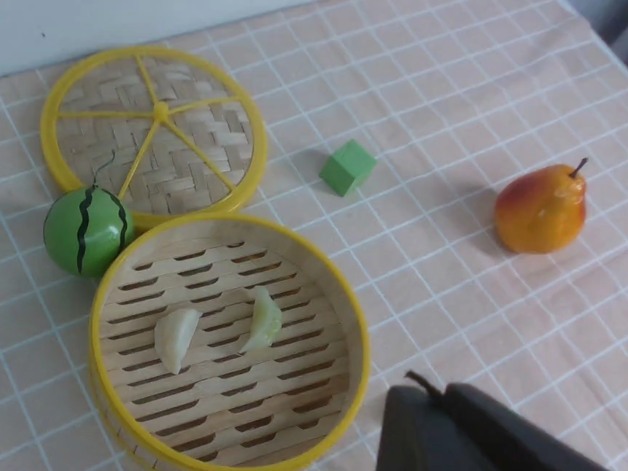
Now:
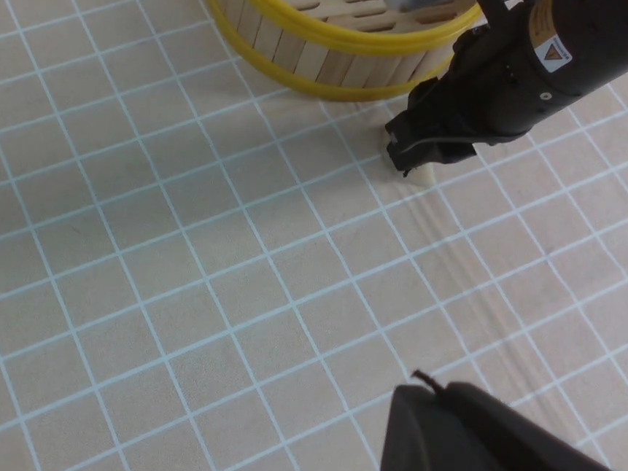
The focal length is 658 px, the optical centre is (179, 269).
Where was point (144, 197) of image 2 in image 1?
out of view
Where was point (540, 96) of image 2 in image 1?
moved
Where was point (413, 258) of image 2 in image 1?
out of view
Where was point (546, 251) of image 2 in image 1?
out of view
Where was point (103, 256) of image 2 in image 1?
out of view
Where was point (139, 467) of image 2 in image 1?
out of view
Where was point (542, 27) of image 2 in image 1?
moved
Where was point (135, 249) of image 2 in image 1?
out of view
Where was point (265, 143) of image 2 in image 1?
out of view
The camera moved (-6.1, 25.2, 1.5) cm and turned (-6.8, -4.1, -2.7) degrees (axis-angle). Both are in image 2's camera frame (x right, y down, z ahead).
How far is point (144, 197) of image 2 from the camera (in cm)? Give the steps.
In image 1: out of view, so can't triangulate
Estimated depth ≈ 47.4 cm
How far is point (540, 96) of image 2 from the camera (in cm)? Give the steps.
In image 1: it moved, so can't triangulate
Estimated depth ≈ 37.7 cm
